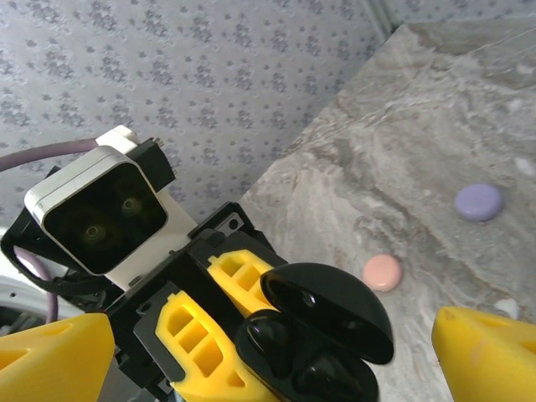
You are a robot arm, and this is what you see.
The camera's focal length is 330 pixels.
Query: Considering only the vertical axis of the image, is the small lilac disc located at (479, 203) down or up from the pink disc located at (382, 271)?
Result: up
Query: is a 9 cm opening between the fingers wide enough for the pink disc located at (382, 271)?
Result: yep
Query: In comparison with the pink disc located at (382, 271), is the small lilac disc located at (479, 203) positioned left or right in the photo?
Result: right
